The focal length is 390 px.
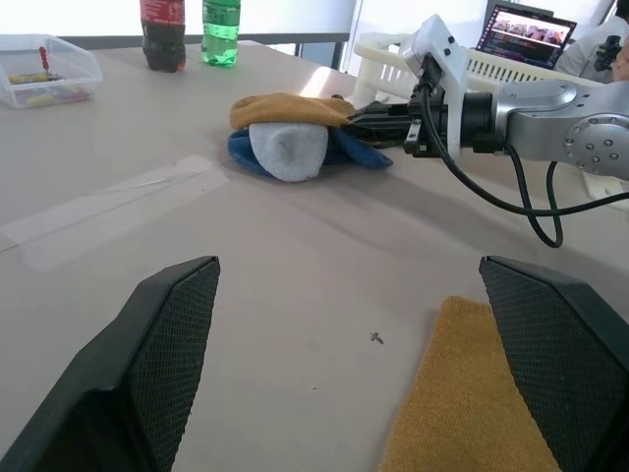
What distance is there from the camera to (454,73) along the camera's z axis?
29.6 centimetres

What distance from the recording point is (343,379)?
198 millimetres

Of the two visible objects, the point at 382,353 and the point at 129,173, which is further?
the point at 129,173

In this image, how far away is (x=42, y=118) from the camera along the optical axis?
386 mm

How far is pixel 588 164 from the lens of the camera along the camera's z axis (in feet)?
0.941

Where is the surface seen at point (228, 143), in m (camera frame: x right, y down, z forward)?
(-0.083, -0.093, 0.375)

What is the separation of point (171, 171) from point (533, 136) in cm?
30.3

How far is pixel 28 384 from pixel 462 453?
190 millimetres

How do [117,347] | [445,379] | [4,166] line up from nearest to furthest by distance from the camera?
[117,347] → [445,379] → [4,166]

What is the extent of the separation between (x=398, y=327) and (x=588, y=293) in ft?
0.553

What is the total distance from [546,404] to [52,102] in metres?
0.504

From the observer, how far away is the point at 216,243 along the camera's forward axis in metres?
0.270

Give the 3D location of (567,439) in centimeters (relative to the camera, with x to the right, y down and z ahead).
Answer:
(4.5, 3.6, 6.8)

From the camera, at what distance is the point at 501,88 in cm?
32.2

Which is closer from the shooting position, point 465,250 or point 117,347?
point 117,347

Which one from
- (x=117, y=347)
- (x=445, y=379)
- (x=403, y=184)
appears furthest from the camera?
(x=403, y=184)

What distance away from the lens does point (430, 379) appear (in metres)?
0.192

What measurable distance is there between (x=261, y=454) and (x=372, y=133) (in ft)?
0.992

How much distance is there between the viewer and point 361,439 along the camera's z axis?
17.4cm

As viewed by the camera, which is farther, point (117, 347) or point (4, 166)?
point (4, 166)

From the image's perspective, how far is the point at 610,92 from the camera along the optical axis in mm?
282

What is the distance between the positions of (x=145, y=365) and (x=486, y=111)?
33.0cm

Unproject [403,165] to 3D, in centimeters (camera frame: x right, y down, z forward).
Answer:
(10.2, -8.3, 44.2)
